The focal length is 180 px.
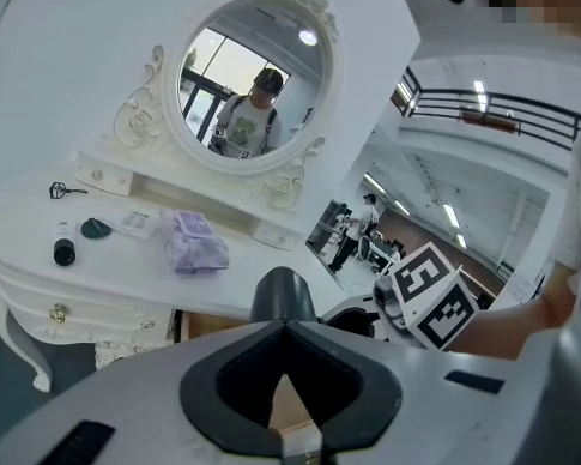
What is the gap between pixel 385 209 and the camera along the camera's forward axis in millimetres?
4655

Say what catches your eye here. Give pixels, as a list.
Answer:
- oval mirror (254, 92)

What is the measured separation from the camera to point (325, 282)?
582 mm

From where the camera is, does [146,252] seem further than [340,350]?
Yes

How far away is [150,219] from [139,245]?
102mm

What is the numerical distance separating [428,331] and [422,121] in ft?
10.846

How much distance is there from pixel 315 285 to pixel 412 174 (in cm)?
401.7

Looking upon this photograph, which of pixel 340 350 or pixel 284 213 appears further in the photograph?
pixel 284 213

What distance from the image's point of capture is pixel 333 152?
68.8cm

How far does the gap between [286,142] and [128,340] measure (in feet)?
2.333

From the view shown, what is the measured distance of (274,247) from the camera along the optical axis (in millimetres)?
608

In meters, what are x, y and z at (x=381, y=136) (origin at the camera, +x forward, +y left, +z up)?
(2.633, -1.508, 1.583)

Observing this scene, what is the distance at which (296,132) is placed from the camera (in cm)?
59.6

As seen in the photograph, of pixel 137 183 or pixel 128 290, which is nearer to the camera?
pixel 128 290

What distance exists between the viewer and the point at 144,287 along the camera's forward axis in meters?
0.221

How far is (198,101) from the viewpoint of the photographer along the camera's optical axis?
1.496ft

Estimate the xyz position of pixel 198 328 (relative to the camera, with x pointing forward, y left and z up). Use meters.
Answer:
(0.342, 0.202, -0.214)

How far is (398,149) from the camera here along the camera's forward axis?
2722 mm
